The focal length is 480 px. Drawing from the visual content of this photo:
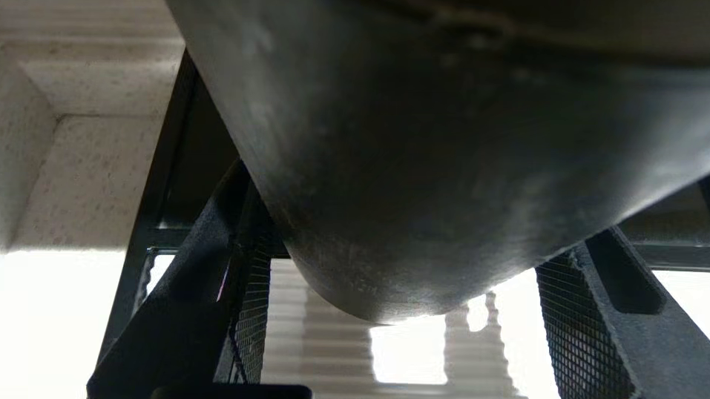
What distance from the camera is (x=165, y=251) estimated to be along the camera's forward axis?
16.4cm

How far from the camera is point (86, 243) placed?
0.234 m

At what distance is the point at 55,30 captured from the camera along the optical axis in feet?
0.771

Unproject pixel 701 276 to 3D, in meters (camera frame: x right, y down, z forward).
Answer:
(0.122, 0.027, 0.167)

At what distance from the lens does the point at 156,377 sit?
79 mm

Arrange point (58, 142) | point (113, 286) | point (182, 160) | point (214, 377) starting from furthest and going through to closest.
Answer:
point (58, 142) → point (113, 286) → point (182, 160) → point (214, 377)

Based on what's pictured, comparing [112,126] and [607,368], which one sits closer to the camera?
[607,368]

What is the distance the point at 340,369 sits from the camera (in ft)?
0.585

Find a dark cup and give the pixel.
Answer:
(450, 133)

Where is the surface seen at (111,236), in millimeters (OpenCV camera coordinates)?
(-119, 18, 236)

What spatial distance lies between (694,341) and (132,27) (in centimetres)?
25.0

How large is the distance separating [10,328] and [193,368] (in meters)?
0.183

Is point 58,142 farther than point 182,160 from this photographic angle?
Yes

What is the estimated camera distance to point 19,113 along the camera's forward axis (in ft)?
0.780

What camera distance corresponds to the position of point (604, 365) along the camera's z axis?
90 mm

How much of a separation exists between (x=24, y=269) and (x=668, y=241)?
0.273 metres

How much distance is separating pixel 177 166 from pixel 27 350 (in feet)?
0.360

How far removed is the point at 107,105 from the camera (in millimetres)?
263
